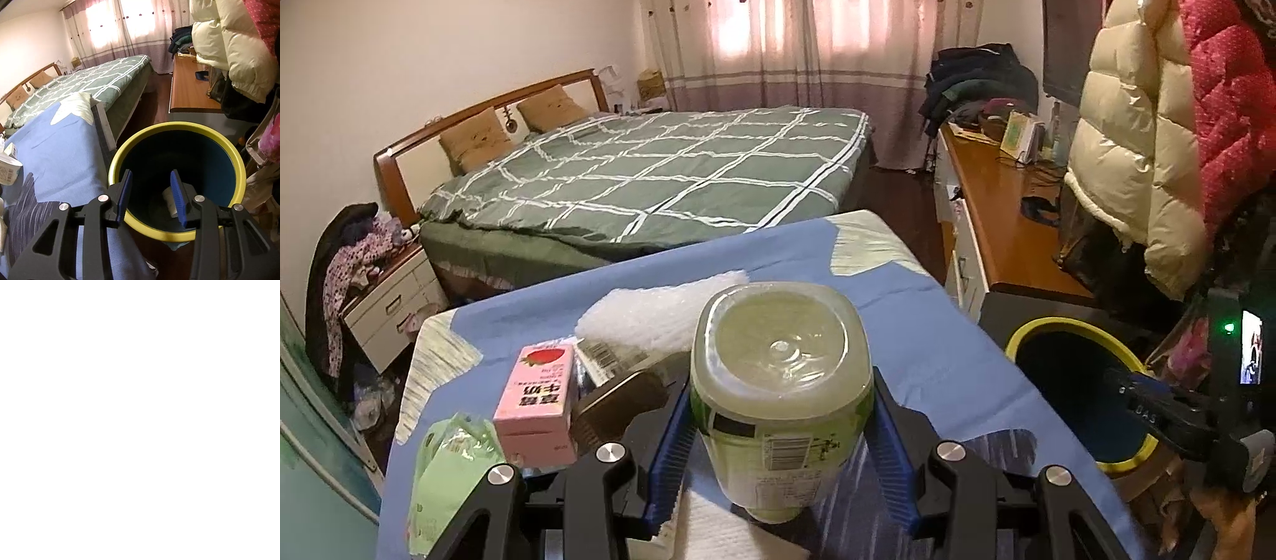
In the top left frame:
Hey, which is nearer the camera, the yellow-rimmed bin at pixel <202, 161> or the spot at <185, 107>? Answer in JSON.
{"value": "yellow-rimmed bin at pixel <202, 161>"}
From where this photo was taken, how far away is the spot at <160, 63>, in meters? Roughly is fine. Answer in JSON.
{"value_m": 2.40}
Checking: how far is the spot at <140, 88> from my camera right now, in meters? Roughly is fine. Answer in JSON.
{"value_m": 1.48}
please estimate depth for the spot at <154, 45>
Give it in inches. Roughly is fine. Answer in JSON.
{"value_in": 86}
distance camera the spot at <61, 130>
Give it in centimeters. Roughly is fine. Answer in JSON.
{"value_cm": 26}
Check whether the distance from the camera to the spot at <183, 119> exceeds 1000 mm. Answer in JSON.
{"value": false}
